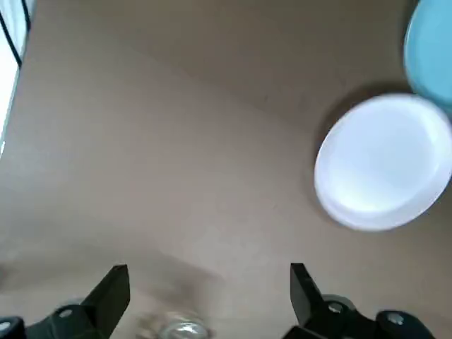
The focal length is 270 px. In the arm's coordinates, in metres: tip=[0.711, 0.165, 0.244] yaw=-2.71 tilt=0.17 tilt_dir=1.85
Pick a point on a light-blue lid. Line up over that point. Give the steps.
Light-blue lid: at (427, 58)
Going straight down, the gripper lands at: (225, 161)
Gap right in the image ≈ 0.249 m
Gap up in the image ≈ 0.133 m
Image right, in the arm's axes = (cos(yaw), sin(yaw)) = (cos(-2.71), sin(-2.71)) = (-0.908, -0.418)
Image up, in the arm's axes = (-sin(yaw), cos(yaw)) = (0.418, -0.908)
Move = gap right * image right + gap up * image up = 0.249 * (-0.908, -0.418) + 0.133 * (0.418, -0.908) = (-0.170, -0.225) m
Goal = tip + move = (0.711, 0.165) + (-0.170, -0.225) = (0.541, -0.060) m
Length of the move = sqrt((-0.170)^2 + (-0.225)^2) = 0.282 m
Lined up before the move (within 0.02 m)? 0.282 >= 0.02, so no
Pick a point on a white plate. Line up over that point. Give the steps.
White plate: at (383, 164)
Going straight down, the gripper lands at: (225, 161)
Gap right in the image ≈ 0.218 m
Gap up in the image ≈ -0.002 m
Image right, in the arm's axes = (cos(yaw), sin(yaw)) = (cos(-2.71), sin(-2.71)) = (-0.908, -0.418)
Image up, in the arm's axes = (-sin(yaw), cos(yaw)) = (0.418, -0.908)
Move = gap right * image right + gap up * image up = 0.218 * (-0.908, -0.418) + (-0.002) * (0.418, -0.908) = (-0.199, -0.089) m
Goal = tip + move = (0.711, 0.165) + (-0.199, -0.089) = (0.512, 0.076) m
Length of the move = sqrt((-0.199)^2 + (-0.089)^2) = 0.218 m
Lined up before the move (within 0.02 m)? 0.218 >= 0.02, so no
